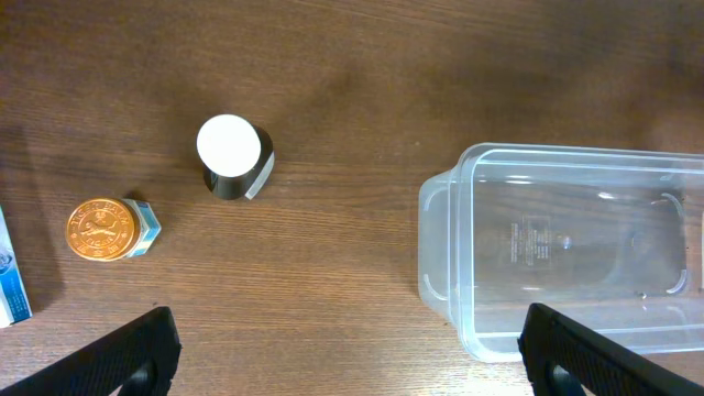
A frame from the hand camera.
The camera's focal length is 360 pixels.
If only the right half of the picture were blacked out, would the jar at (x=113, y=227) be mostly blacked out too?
No
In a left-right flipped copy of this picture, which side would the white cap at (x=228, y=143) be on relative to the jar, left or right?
Left
